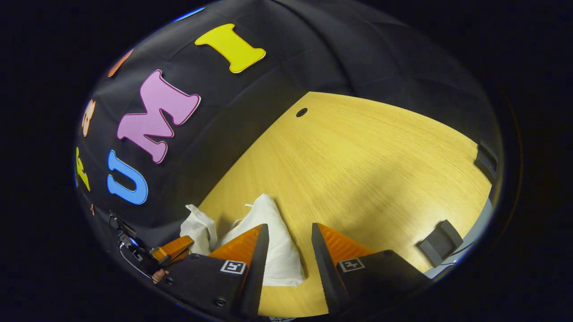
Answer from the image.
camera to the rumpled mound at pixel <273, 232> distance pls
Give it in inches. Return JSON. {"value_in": 9.4}
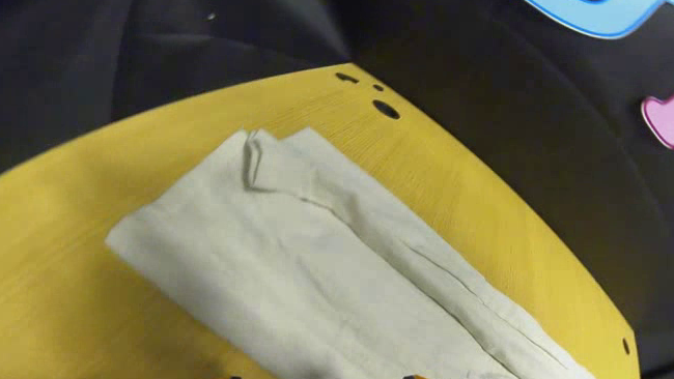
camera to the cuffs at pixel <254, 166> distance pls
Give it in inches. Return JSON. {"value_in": 10.6}
